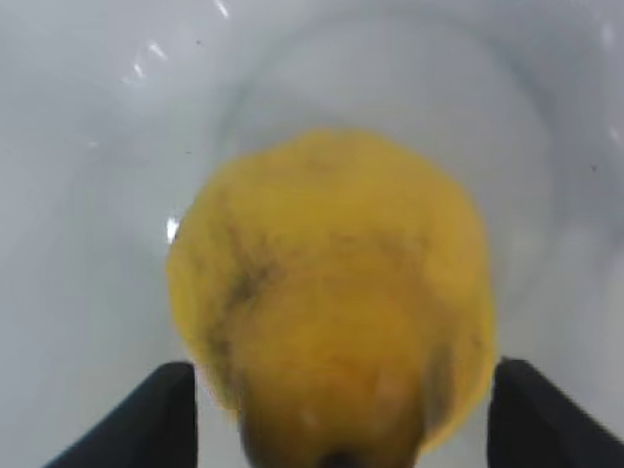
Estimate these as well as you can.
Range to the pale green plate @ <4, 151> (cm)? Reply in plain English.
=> Looking through the camera, the pale green plate @ <4, 151> is about 17.7 centimetres away.
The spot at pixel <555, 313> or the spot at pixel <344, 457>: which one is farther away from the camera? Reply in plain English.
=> Of the pair the spot at pixel <555, 313> and the spot at pixel <344, 457>, the one farther out is the spot at pixel <555, 313>.
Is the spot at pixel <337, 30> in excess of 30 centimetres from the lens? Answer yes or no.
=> no
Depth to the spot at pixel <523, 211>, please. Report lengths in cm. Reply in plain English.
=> The estimated depth of the spot at pixel <523, 211> from the camera is 18.1 centimetres.
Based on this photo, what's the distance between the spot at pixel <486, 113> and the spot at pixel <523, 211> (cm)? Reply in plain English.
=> The direct distance between the spot at pixel <486, 113> and the spot at pixel <523, 211> works out to 2.7 centimetres.
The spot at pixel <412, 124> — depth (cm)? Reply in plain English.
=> Measured from the camera, the spot at pixel <412, 124> is 18.1 centimetres away.
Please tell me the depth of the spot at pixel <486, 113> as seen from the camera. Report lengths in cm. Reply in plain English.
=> The spot at pixel <486, 113> is at a depth of 18.1 centimetres.
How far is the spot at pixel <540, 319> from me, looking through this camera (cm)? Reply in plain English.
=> The estimated depth of the spot at pixel <540, 319> from the camera is 18.0 centimetres.
